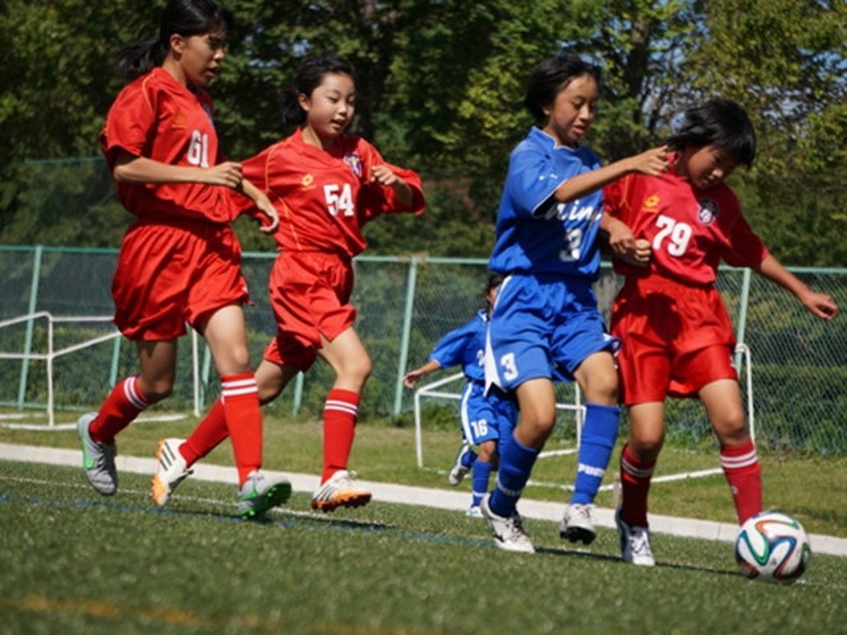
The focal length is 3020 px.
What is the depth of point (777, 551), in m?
12.336
